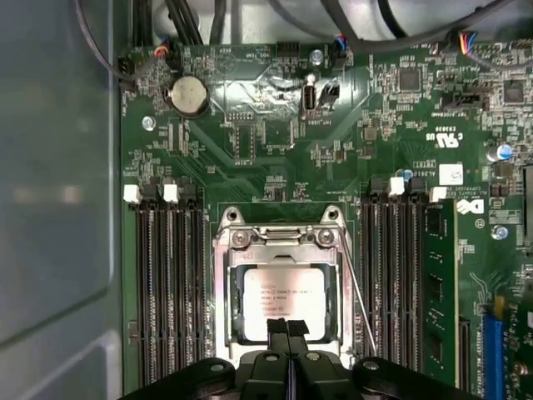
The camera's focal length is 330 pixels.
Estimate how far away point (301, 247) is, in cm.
17.6
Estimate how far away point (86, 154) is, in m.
0.156
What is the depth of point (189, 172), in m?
0.184
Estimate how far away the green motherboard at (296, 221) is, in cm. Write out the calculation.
Actual size ≈ 22.5 cm
Opposite edges: (122, 221), (527, 221)
Size in pixels = 527 - 122 = 405 px
Distance = focal length · actual size / size in pixels = 330 · 22.5 / 405 = 18.3 cm
